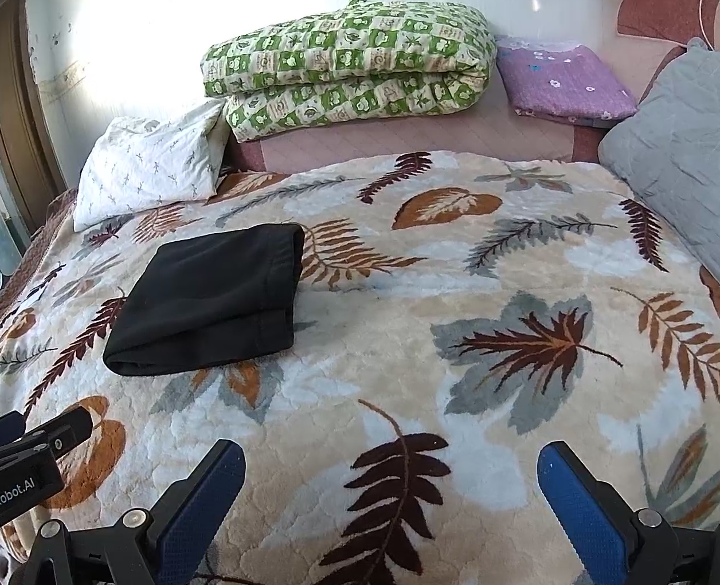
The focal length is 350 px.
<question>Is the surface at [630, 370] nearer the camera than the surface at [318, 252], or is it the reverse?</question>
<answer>The surface at [630, 370]</answer>
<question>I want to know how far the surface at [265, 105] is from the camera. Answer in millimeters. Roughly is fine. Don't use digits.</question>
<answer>Five hundred seventy-seven millimetres</answer>
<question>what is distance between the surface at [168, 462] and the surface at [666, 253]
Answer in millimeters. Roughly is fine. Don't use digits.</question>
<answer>Five hundred eighty-two millimetres</answer>
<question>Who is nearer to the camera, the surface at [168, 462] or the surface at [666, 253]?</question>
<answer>The surface at [168, 462]</answer>
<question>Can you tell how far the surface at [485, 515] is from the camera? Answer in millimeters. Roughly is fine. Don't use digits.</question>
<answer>One hundred fifty-five millimetres</answer>
